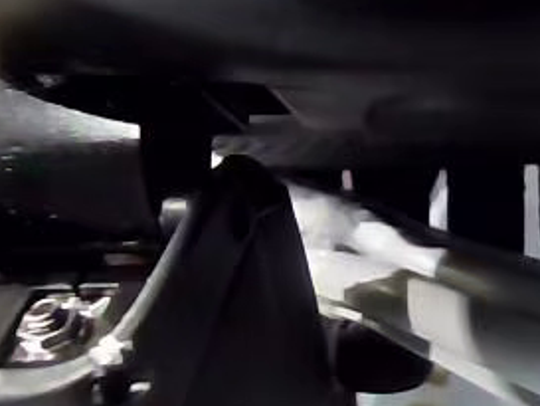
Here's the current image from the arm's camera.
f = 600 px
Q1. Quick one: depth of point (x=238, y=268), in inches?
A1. 3 inches

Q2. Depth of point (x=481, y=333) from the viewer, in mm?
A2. 83 millimetres

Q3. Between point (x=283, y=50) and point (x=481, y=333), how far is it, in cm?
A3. 5 centimetres

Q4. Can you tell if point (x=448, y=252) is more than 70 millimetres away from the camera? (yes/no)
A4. yes

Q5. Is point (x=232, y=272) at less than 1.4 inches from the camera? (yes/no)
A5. no

